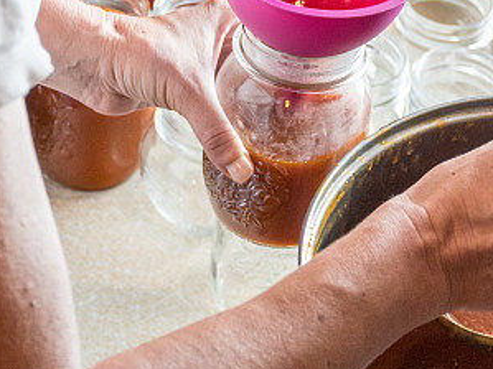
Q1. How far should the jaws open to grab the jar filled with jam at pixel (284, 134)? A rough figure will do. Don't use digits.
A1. eight centimetres

